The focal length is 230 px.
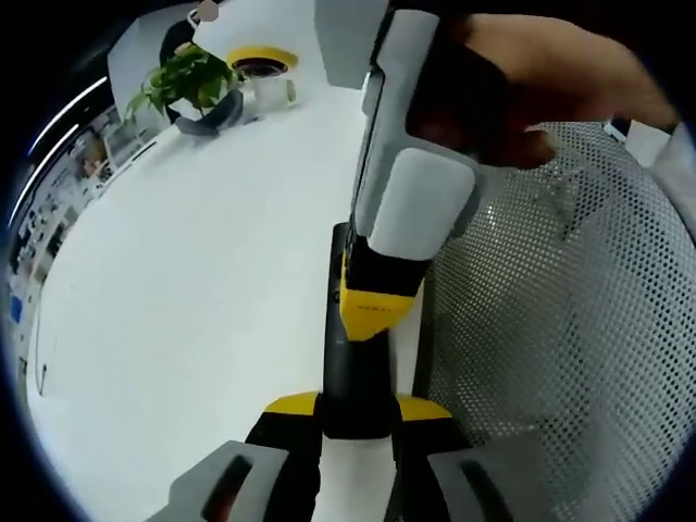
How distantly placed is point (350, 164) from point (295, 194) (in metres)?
0.08

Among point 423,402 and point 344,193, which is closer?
point 423,402

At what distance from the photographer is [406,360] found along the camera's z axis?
0.14 m

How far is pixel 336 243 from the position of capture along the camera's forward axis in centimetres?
15.1

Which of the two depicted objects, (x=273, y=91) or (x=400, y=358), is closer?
(x=400, y=358)

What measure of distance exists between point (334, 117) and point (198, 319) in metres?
0.41

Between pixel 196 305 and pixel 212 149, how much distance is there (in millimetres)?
349

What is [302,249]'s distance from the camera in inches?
7.19

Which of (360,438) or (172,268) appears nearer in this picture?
(360,438)

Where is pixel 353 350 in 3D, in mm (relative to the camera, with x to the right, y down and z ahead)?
(-3, 38, 115)

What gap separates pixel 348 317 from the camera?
97 mm

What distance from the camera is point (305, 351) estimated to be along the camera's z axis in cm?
13.8

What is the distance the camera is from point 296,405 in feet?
0.29

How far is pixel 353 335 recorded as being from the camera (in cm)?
10.9

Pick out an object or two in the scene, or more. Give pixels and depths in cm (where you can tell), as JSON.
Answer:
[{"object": "mesh chair", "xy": [566, 327]}, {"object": "potted plant", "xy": [187, 76]}, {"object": "white table", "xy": [185, 282], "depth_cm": 16.6}]

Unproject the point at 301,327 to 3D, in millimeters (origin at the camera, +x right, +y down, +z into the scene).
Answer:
(-38, 33, 147)

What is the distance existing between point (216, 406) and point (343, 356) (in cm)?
9.7

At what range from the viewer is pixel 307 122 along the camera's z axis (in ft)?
1.17
